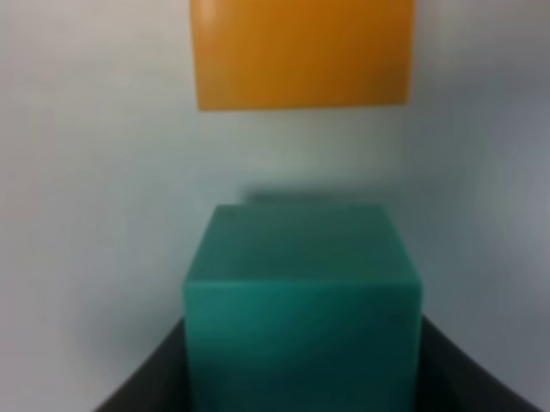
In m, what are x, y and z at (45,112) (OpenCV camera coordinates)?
(-0.056, -0.023, 0.129)

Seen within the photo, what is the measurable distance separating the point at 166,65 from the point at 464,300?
0.10 meters

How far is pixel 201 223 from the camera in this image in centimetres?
14.1

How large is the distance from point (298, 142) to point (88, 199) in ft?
0.18

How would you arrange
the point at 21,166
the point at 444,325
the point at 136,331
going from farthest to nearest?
the point at 444,325 → the point at 21,166 → the point at 136,331

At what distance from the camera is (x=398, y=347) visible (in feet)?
0.30

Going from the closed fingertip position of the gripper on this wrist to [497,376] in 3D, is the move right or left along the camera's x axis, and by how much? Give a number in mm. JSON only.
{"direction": "right", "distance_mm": 38}

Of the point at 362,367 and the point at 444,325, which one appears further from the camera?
the point at 444,325

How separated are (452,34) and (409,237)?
0.05m

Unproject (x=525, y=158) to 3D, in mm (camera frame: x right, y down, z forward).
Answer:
(66, -13, 140)

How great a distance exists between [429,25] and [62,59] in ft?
0.29

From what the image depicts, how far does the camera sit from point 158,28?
0.408 ft

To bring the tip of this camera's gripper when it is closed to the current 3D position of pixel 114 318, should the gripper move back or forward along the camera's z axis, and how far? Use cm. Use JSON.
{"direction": "forward", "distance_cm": 2.8}

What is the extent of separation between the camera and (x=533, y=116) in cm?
13.6

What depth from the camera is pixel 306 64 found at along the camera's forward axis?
9.9cm

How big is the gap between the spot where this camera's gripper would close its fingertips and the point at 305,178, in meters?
0.04

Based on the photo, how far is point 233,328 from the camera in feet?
0.30

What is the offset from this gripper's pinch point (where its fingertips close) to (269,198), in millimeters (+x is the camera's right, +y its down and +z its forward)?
(-4, -32, 20)

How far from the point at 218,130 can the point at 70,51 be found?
0.128 ft

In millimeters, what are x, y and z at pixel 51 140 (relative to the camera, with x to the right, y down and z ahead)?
(-56, -17, 131)

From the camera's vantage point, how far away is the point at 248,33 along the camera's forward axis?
3.79 inches

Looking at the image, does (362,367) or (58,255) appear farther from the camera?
(58,255)

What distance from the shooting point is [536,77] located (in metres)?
0.13

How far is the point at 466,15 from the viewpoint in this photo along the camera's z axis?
12.8 centimetres

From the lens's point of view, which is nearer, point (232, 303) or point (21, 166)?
point (232, 303)

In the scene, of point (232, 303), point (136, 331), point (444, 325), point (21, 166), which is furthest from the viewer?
point (444, 325)
